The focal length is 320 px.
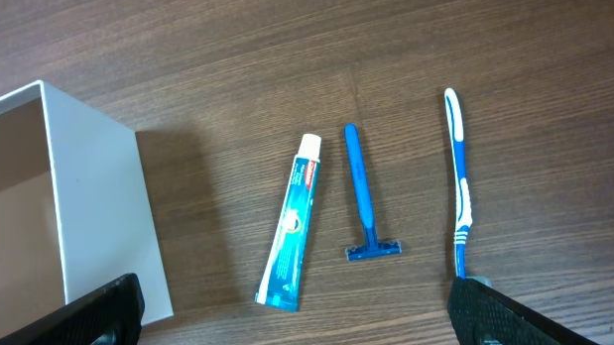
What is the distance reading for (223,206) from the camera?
0.290 metres

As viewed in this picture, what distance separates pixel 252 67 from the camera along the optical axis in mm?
321

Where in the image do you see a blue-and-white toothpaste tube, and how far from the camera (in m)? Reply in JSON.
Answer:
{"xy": [289, 239], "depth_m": 0.258}

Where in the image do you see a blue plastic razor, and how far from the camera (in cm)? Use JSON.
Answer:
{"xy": [365, 198], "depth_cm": 25.4}

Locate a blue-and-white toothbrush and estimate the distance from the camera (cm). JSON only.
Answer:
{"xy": [457, 174], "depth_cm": 25.5}

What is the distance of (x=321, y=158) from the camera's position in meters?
0.286

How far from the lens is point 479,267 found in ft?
0.805

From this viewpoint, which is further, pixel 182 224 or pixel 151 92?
pixel 151 92

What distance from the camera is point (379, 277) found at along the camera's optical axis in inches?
10.03

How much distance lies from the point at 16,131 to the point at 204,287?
201 millimetres

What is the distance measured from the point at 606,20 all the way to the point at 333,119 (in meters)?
0.246

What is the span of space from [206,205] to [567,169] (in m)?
0.301

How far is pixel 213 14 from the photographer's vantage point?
34.7 centimetres

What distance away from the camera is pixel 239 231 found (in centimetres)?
28.2

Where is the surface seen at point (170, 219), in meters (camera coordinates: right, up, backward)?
(-0.127, -0.044, -0.296)

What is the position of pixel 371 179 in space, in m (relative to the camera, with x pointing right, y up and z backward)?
(0.055, -0.006, -0.275)

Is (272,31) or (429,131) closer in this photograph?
(429,131)

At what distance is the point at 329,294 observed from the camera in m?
0.257

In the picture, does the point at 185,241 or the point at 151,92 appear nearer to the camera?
the point at 185,241

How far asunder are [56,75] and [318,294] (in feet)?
1.242
